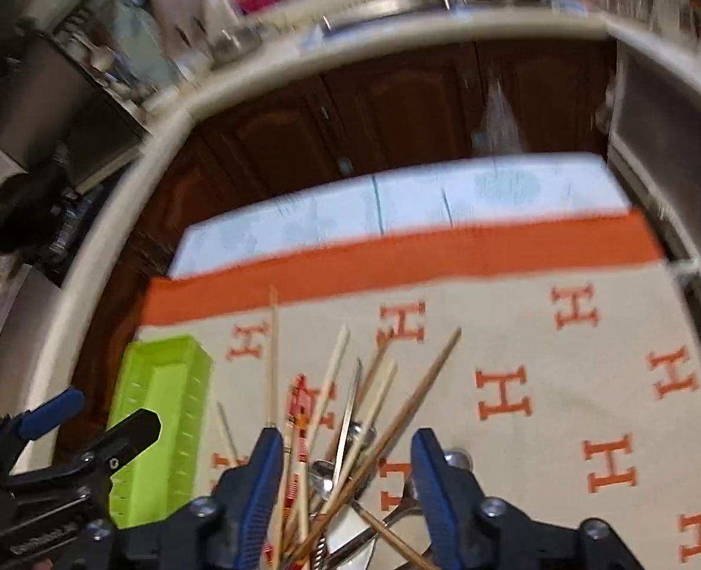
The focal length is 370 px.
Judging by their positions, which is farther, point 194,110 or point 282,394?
point 194,110

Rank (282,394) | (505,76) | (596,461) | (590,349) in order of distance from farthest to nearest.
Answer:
(505,76) > (282,394) > (590,349) > (596,461)

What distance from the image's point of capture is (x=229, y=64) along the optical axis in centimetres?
96.8

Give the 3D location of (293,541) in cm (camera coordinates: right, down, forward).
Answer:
(-5.0, 21.6, 24.9)

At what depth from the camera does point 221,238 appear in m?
0.544

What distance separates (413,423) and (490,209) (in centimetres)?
27.0

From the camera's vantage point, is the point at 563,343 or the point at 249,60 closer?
the point at 563,343

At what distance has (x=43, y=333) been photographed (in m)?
0.413

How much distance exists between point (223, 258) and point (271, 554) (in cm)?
40.0

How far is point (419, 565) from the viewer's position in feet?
0.658

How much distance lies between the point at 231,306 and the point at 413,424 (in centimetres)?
26.8

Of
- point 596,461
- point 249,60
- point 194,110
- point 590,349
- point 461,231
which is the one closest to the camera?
point 596,461

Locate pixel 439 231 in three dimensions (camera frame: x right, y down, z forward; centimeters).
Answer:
(10.1, -6.3, 40.3)

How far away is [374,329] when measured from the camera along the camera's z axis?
353mm

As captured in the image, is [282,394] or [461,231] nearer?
[282,394]

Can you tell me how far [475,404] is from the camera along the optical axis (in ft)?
0.914

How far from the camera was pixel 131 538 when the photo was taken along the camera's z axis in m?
0.059

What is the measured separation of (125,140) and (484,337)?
0.921 meters

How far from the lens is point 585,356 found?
10.62 inches

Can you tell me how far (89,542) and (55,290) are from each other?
0.585m

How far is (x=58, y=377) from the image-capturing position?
0.376 m

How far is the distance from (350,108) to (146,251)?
22.82 inches

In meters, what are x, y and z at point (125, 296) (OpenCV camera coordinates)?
(-0.404, 0.006, 0.564)
